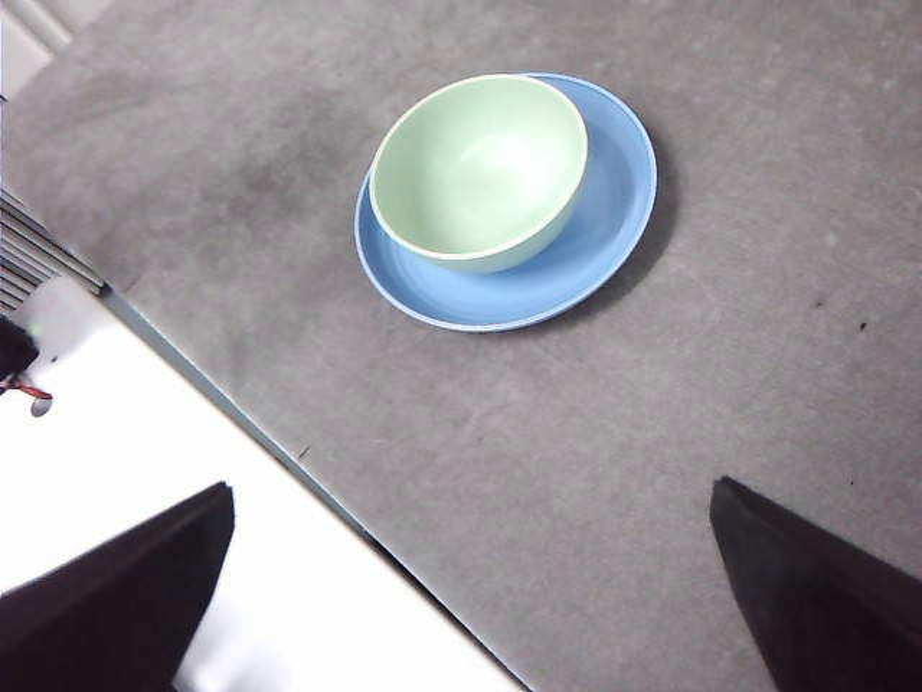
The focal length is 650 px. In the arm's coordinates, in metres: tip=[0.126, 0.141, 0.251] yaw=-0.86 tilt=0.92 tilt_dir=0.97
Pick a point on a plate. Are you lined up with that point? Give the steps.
Plate: at (520, 296)
Where the gripper would land if lowered straight down: (621, 628)
Offset right in the image ≈ -0.039 m
Offset up in the image ≈ 0.188 m
Image right, in the arm's axes = (cos(yaw), sin(yaw)) = (cos(-0.86), sin(-0.86)) = (0.652, -0.758)
Image up, in the arm's axes = (-sin(yaw), cos(yaw)) = (0.758, 0.652)
Move = offset right × image right + offset up × image up = -0.039 × (0.652, -0.758) + 0.188 × (0.758, 0.652) = (0.117, 0.152) m
Goal = tip + move = (0.126, 0.141) + (0.117, 0.152) = (0.243, 0.293) m
Length of the move = √(0.117² + 0.152²) = 0.192 m
Lined up (within 0.02 m)? 0.192 ≥ 0.02, so no
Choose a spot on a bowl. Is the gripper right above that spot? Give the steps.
Bowl: at (479, 169)
Where the gripper would land if lowered straight down: (621, 628)
Offset right in the image ≈ -0.063 m
Offset up in the image ≈ 0.287 m
Image right, in the arm's axes = (cos(yaw), sin(yaw)) = (cos(-0.86), sin(-0.86)) = (0.652, -0.758)
Image up, in the arm's axes = (-sin(yaw), cos(yaw)) = (0.758, 0.652)
Move = offset right × image right + offset up × image up = -0.063 × (0.652, -0.758) + 0.287 × (0.758, 0.652) = (0.176, 0.235) m
Goal = tip + move = (0.126, 0.141) + (0.176, 0.235) = (0.302, 0.376) m
Length of the move = √(0.176² + 0.235²) = 0.294 m
Lined up (within 0.02 m)? 0.294 ≥ 0.02, so no
